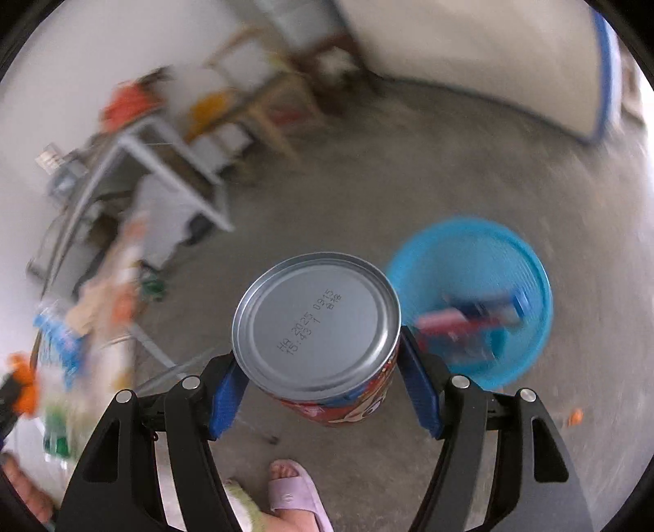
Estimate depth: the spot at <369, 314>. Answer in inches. 3.4 inches
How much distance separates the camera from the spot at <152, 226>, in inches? 51.3 inches
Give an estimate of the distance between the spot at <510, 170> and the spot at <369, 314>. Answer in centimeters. 78.7 centimeters
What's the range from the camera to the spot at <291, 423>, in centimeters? 54.3 centimeters
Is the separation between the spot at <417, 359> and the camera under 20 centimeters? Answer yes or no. Yes
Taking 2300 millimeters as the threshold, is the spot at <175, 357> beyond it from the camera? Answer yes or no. No
